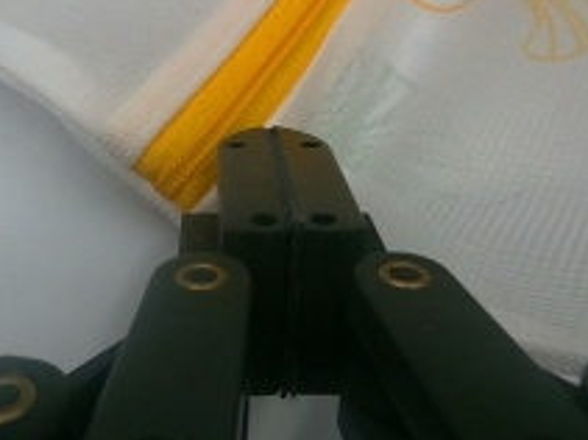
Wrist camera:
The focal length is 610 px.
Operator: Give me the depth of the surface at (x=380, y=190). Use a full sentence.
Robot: Looking through the camera, the surface at (x=380, y=190) is about 11.7 centimetres away.
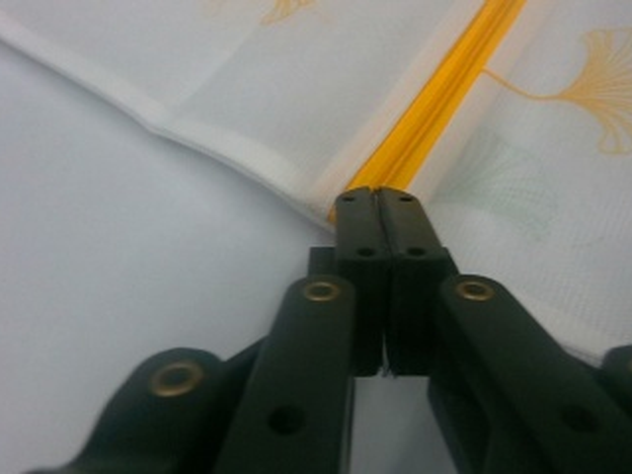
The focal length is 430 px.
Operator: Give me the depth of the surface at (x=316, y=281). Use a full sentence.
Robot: Looking through the camera, the surface at (x=316, y=281) is about 7.5 centimetres away.
